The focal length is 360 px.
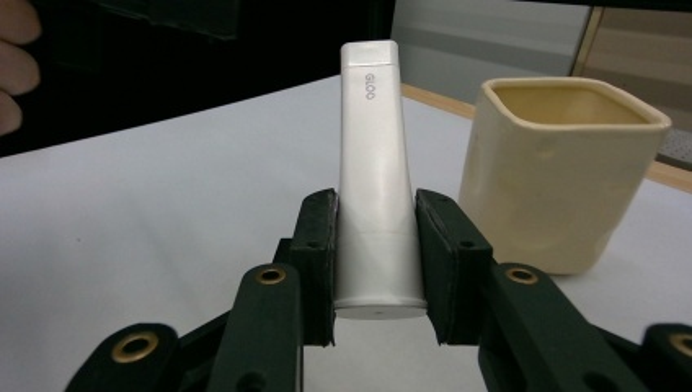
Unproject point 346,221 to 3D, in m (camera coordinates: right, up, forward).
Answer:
(0.000, -0.006, 0.084)

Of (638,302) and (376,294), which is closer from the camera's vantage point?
(376,294)

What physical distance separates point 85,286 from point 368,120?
24.4cm

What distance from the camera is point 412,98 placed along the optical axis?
54.5 centimetres

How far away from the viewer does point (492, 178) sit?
205 mm

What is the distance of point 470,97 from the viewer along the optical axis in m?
1.553

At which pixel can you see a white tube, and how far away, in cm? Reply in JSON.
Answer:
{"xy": [376, 178], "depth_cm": 8.9}

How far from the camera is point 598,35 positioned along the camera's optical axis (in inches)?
46.45

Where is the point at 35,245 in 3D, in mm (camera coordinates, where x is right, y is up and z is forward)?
(-241, -39, 273)

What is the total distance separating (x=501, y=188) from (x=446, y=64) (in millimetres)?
1548

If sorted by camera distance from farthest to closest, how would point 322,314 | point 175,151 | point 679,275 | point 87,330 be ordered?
point 175,151, point 679,275, point 87,330, point 322,314

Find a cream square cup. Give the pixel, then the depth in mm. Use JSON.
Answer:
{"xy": [563, 167], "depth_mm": 182}

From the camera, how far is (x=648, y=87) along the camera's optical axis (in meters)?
1.136

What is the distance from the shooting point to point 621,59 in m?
1.161

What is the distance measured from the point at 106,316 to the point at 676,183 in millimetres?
514

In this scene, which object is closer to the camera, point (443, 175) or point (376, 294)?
point (376, 294)

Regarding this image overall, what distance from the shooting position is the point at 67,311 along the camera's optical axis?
0.727 feet

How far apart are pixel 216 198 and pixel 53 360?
161mm

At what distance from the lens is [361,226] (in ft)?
0.269
